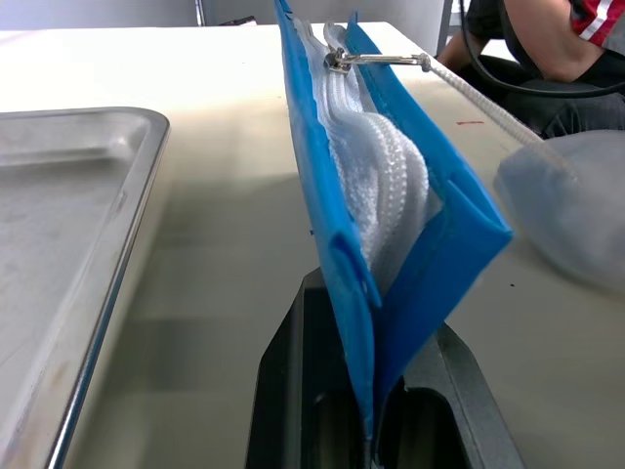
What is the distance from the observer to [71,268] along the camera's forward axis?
6.33 inches

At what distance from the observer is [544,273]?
146 millimetres

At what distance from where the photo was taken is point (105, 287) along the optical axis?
4.77 inches

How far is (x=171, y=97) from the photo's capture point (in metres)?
0.352

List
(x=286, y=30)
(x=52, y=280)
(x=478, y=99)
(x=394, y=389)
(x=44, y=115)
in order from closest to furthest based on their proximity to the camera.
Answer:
(x=394, y=389) < (x=286, y=30) < (x=52, y=280) < (x=44, y=115) < (x=478, y=99)

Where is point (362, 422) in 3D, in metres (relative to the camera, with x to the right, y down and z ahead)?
(0.008, 0.030, 0.060)

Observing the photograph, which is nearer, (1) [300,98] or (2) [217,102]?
(1) [300,98]

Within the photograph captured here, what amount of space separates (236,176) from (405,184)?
168 mm

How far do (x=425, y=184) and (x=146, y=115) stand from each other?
218mm

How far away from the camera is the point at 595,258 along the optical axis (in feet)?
0.487

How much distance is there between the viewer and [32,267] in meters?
0.164

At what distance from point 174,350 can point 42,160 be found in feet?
0.645

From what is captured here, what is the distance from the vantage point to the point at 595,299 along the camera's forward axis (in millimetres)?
135

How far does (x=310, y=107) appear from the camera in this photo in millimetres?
89

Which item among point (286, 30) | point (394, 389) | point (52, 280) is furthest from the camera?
point (52, 280)

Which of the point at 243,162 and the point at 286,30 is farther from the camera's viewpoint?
the point at 243,162

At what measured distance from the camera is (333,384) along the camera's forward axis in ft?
0.194

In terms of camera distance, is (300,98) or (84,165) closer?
(300,98)

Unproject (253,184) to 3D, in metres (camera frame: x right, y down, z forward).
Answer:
(-0.033, -0.027, 0.211)

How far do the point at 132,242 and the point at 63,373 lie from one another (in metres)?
0.057

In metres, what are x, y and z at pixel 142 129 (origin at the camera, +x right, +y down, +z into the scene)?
(-0.105, -0.064, 0.234)

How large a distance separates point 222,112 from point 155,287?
20.3 cm
